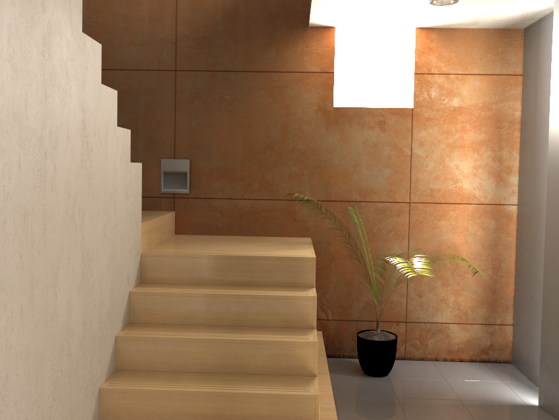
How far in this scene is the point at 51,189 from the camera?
2.17 meters

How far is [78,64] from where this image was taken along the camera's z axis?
240cm

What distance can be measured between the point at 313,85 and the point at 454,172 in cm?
125

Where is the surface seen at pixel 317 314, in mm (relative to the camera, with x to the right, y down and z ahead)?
(291, 803, 4522)

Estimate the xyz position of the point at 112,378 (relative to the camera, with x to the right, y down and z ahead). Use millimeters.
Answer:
(-833, 839, 2926)

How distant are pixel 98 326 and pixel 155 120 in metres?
2.09

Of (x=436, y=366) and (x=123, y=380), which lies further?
(x=436, y=366)

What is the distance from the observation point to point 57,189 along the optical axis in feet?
7.31

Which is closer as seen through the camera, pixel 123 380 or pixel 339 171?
pixel 123 380

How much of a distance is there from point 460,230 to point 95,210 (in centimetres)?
285

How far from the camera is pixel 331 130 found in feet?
14.5

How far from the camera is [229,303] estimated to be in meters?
3.26

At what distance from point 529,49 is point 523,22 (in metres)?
0.20

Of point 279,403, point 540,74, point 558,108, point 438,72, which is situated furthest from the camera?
point 438,72

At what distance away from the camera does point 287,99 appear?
4.41 m

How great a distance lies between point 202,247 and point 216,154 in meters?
0.94

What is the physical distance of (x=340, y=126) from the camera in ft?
14.5

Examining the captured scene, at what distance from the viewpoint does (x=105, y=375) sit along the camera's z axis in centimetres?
289

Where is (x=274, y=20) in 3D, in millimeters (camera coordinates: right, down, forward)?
(-37, -1430, 4374)

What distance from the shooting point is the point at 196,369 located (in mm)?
3035

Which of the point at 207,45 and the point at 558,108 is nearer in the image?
the point at 558,108

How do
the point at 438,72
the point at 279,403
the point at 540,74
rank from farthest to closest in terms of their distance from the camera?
the point at 438,72 > the point at 540,74 > the point at 279,403

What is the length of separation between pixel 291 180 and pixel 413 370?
166cm
